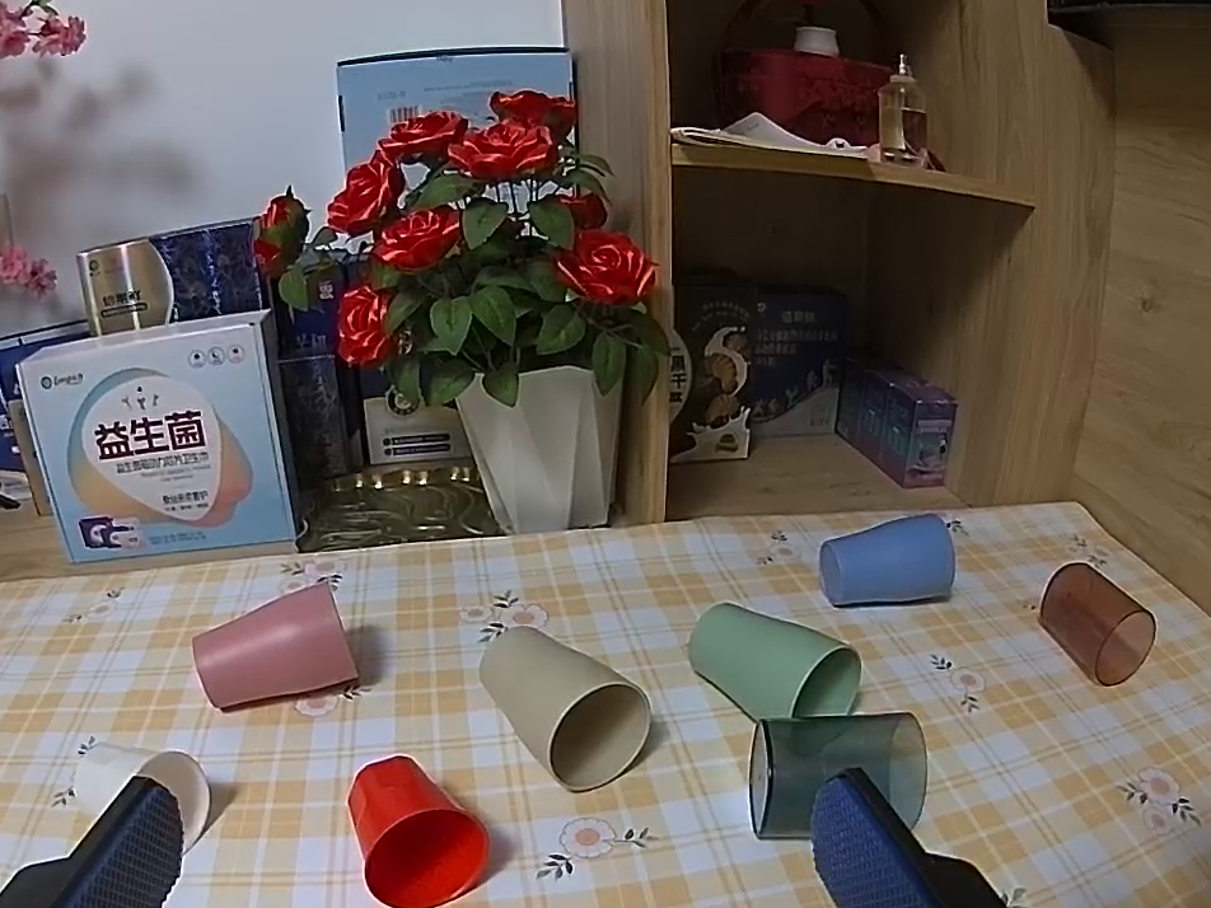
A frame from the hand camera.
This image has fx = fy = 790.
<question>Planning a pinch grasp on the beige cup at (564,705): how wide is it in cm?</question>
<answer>6.4</answer>
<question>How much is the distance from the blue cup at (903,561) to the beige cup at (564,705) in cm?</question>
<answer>33.6</answer>
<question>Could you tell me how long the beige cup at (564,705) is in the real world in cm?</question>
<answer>11.5</answer>
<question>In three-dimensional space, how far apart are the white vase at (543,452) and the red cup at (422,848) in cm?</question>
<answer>40.7</answer>
